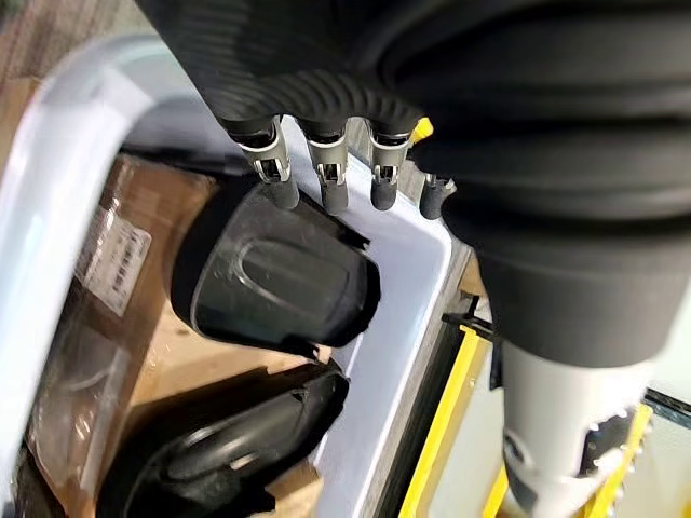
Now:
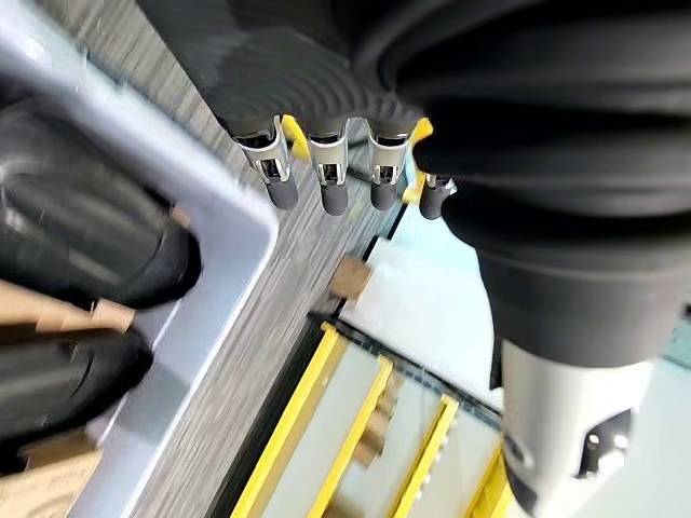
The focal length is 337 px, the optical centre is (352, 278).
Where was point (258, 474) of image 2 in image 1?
[419, 474]
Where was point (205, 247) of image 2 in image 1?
[382, 273]
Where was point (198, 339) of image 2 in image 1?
[386, 367]
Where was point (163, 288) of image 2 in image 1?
[351, 320]
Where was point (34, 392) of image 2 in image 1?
[271, 432]
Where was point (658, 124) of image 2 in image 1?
on the gripper
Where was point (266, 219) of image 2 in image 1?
[442, 237]
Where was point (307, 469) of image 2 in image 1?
[467, 472]
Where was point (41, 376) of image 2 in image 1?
[276, 417]
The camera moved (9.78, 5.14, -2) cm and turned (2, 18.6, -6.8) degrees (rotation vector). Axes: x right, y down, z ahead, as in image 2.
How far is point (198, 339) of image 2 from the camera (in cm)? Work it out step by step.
Match in image 1: (386, 367)
Lens distortion: small
With the camera's turn undone = (386, 367) rotated by (-2, -18.6, 6.8) degrees = (263, 379)
Disparity in x = 263 - 198 = 65 px
Pixels from centre = 263 - 352 = -89 px
Depth = (focal length * move right - pixels from centre * move ahead) / disparity = (337 * 9.78 - (-89) * (-2)) / 65 = (3295.86 - 178) / 65 = 3117.86 / 65 = 48.0 cm
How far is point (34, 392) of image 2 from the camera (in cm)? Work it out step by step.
Match in image 1: (271, 432)
Lens distortion: small
With the camera's turn undone = (271, 432) rotated by (-2, -18.6, 6.8) degrees = (114, 453)
Disparity in x = 114 - 34 = 80 px
Pixels from centre = 114 - 352 = -238 px
Depth = (focal length * move right - pixels from centre * move ahead) / disparity = (337 * 9.78 - (-238) * (-2)) / 80 = (3295.86 - 476) / 80 = 2819.86 / 80 = 35.2 cm
